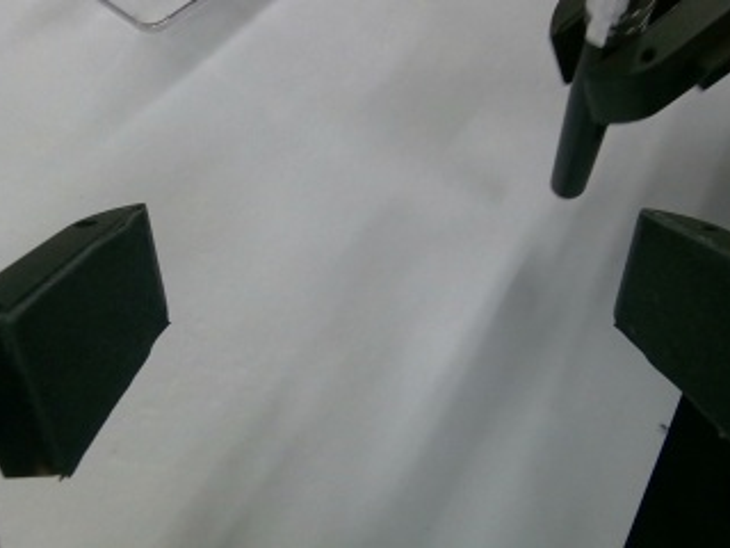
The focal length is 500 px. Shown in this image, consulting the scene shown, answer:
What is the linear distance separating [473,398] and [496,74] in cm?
15.7

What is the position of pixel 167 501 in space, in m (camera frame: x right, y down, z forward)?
(-0.059, 0.067, 0.146)

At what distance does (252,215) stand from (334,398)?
76 mm

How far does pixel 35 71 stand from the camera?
0.669ft

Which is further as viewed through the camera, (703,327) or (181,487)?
(181,487)

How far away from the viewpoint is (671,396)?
0.181 m

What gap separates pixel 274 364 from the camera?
0.167 meters

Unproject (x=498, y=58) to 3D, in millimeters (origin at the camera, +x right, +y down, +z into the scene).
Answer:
(66, -106, 244)

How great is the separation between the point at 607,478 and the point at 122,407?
16.1 cm

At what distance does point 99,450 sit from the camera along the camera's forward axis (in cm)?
14.9

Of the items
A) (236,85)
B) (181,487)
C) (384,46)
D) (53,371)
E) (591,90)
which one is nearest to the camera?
(53,371)

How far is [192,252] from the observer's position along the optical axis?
0.589ft

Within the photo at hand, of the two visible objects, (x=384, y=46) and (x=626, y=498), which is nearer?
(x=626, y=498)

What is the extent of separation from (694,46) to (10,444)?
143 millimetres

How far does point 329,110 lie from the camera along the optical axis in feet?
0.707

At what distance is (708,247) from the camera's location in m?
0.072

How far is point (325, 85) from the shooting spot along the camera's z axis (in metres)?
0.221

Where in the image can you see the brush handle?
(576,156)
